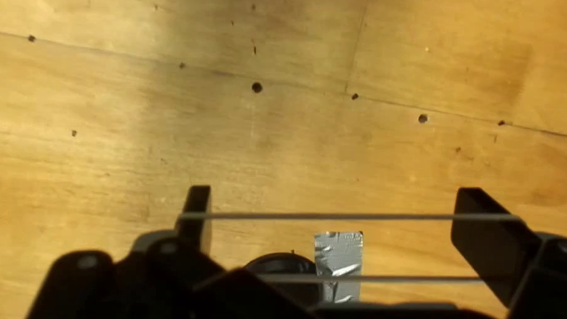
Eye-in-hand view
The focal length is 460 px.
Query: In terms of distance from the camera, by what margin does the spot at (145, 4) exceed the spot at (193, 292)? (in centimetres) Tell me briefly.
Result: Looks like 27.7cm.
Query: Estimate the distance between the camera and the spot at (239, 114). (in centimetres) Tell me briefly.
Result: I'd say 41.0cm.
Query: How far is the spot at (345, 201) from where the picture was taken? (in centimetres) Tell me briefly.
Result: The camera is 45.2cm from the spot at (345, 201).
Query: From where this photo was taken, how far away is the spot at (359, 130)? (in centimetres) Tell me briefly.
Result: 43.2cm.
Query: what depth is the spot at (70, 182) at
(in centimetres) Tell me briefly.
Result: Maybe 40.8cm.
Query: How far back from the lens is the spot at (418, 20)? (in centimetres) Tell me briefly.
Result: The depth is 40.8cm.
